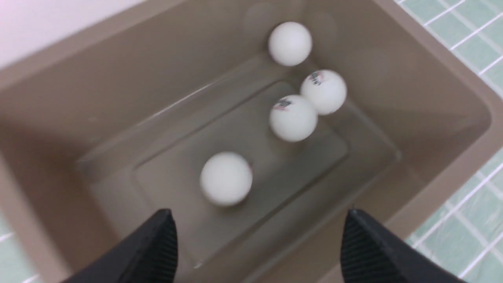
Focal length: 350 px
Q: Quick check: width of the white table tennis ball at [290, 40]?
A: 4.0 cm.
